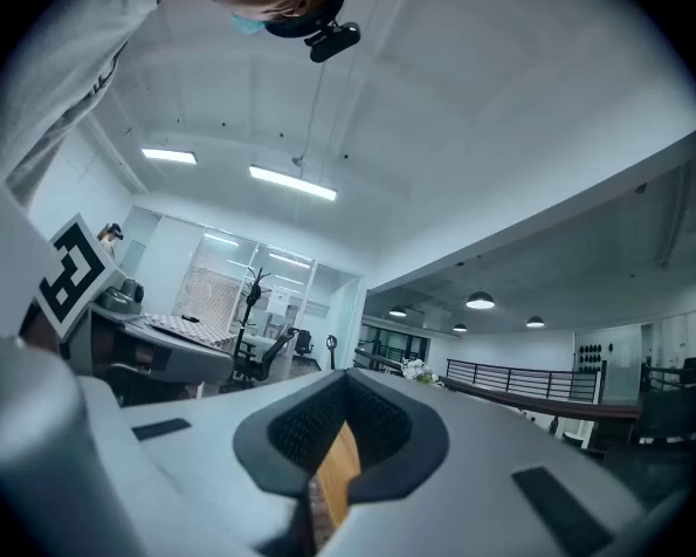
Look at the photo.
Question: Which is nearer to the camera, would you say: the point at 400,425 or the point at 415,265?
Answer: The point at 400,425.

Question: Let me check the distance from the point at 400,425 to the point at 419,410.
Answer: 0.01 m.

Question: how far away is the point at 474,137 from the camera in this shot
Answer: 1.44 m.

